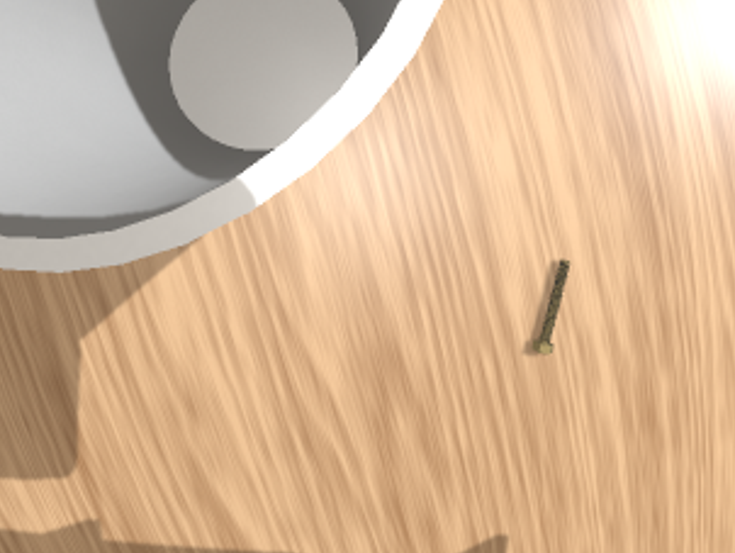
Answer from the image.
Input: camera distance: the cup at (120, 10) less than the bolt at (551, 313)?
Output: Yes.
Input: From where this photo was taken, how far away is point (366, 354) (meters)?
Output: 0.15 m.
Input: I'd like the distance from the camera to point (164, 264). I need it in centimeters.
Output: 15 cm.
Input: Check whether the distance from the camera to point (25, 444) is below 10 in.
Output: Yes.
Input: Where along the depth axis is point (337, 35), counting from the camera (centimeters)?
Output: 14 cm.
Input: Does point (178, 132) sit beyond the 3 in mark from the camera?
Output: Yes.
